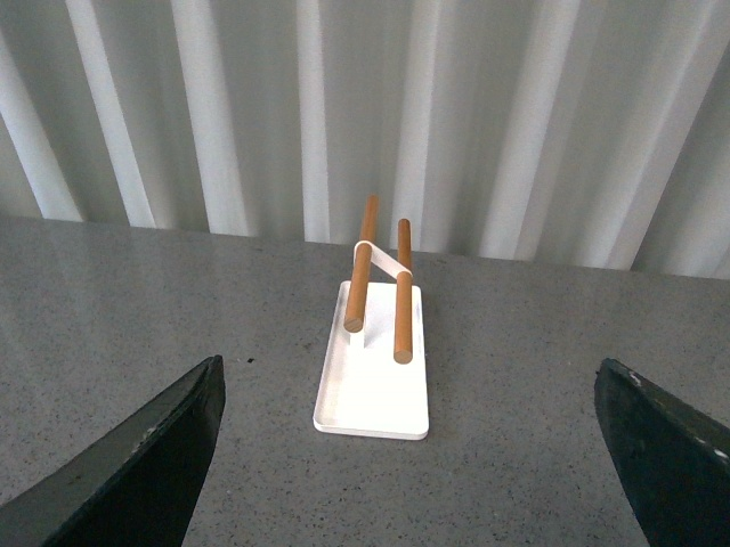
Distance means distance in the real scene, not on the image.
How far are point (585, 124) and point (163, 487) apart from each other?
673 mm

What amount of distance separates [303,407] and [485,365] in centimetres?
20.5

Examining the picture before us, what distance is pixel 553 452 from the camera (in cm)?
40.8

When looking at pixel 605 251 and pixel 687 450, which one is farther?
pixel 605 251

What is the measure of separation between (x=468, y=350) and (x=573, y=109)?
0.342 metres

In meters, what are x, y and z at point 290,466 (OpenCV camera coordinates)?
(-0.063, 0.159, 0.385)

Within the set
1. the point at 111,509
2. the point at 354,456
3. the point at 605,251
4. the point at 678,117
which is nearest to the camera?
the point at 111,509

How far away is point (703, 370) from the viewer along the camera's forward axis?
511 mm

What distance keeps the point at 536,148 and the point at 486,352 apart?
0.941 ft

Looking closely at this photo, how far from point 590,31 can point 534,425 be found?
456mm

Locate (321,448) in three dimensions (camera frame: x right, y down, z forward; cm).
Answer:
(-3.8, 14.9, 40.2)

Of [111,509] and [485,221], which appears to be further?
[485,221]

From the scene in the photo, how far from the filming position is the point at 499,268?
0.694 meters

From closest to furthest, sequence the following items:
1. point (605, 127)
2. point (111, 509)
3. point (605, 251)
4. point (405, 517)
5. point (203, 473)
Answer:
point (111, 509) < point (203, 473) < point (405, 517) < point (605, 127) < point (605, 251)

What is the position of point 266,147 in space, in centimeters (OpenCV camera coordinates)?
(-14.7, -19.8, 68.0)

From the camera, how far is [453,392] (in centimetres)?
46.7

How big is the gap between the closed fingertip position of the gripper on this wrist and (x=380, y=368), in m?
0.393

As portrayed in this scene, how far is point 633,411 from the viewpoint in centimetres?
8.6

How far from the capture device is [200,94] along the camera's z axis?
2.002 ft

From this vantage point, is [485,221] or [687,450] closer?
[687,450]

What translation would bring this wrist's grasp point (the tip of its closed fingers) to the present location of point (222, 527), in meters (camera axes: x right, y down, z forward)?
(-0.115, 0.165, 0.238)

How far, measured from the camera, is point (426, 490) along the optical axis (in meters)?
0.372

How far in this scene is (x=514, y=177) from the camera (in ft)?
2.087

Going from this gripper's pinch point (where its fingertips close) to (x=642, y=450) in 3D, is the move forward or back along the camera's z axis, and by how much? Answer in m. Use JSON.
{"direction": "back", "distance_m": 0.018}

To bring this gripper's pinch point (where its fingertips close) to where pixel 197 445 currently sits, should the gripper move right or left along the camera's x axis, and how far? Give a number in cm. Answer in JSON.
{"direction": "left", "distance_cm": 4.1}

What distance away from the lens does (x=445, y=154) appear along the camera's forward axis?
632 mm

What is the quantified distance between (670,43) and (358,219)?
0.454 metres
